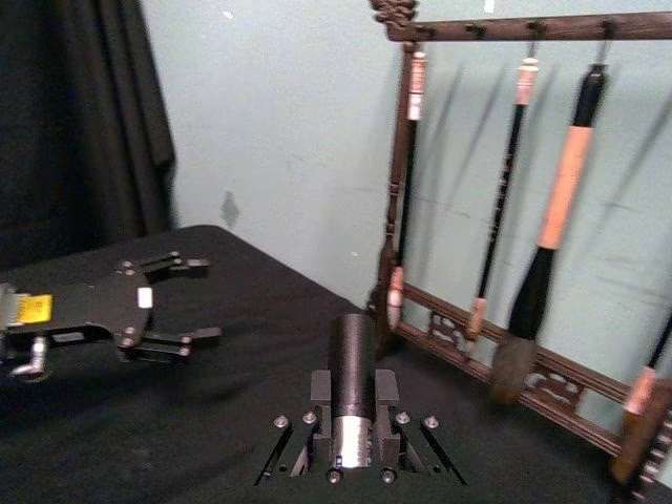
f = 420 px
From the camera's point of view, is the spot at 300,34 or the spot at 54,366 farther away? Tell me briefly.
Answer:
The spot at 300,34 is further away.
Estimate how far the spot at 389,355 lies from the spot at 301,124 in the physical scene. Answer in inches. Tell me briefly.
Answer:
12.9 inches or so.
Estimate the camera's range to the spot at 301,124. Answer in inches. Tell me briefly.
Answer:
Approximately 22.4 inches.
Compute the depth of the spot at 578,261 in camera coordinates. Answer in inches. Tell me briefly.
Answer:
The depth is 13.4 inches.
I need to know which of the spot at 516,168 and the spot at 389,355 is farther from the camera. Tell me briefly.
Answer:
The spot at 389,355, by depth.
